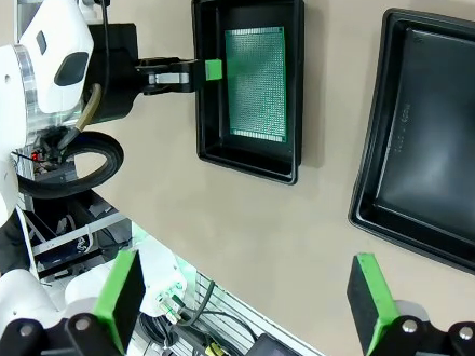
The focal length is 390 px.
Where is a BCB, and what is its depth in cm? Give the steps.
Pixel: (255, 83)
Edge pixels: (254, 28), (258, 138)
Apparent size = sqrt((258 - 254)^2 + (138 - 28)^2) = 110 px
Real size ≈ 11.9 cm
Depth = focal length * real size / apparent size = 390 * 11.9 / 110 = 42.2 cm
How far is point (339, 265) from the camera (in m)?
0.395
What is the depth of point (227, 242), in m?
0.506
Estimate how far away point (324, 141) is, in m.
0.372
